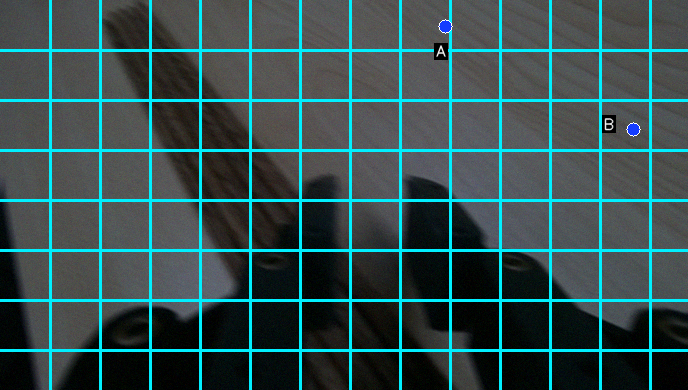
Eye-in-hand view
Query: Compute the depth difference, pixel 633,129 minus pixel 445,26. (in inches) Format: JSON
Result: {"answer_in": -1.5}
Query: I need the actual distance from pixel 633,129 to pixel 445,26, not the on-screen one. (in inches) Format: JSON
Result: {"answer_in": 3.4}
